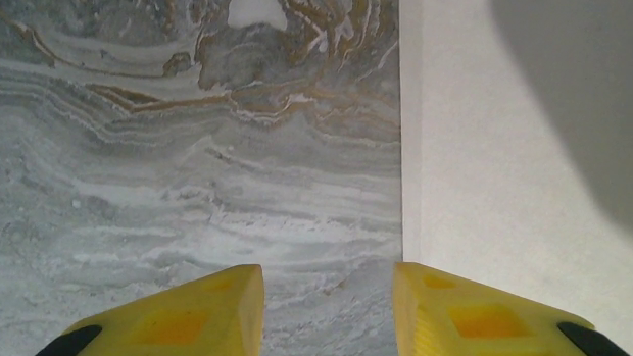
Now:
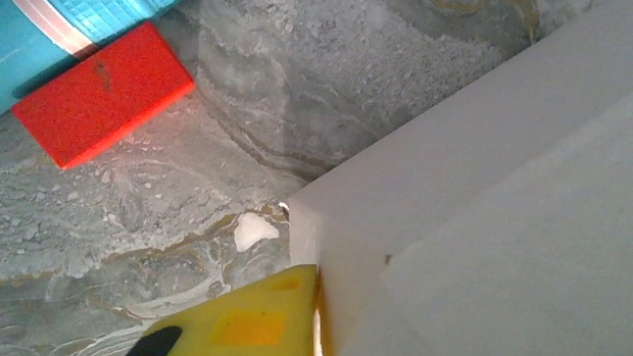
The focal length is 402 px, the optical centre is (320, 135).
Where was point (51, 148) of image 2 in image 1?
out of view
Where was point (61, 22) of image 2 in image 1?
out of view
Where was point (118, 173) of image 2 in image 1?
out of view
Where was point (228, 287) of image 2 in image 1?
[197, 67]
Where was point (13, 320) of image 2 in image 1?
out of view
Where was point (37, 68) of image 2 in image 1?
out of view
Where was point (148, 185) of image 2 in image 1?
out of view
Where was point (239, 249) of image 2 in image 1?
[230, 22]
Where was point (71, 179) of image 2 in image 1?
out of view
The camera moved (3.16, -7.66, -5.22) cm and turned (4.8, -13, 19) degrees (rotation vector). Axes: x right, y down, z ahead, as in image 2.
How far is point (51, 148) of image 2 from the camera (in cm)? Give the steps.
Same point in image 1: out of view, so can't triangulate
Estimated depth ≈ 14.9 cm
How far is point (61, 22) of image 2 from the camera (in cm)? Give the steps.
Same point in image 1: out of view, so can't triangulate
Estimated depth ≈ 14.0 cm
